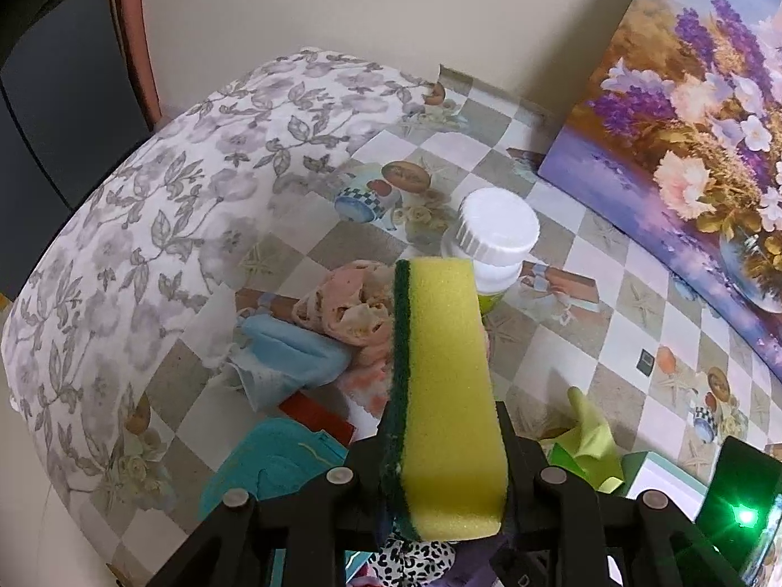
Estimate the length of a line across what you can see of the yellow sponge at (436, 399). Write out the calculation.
True size ≈ 2.8 cm
Edges: (389, 402), (493, 396)
Size in pixels = sqrt((493 - 389)^2 + (402 - 396)^2) = 104 px
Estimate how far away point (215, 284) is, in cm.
24.6
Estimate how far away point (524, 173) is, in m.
0.37
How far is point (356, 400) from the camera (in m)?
0.20
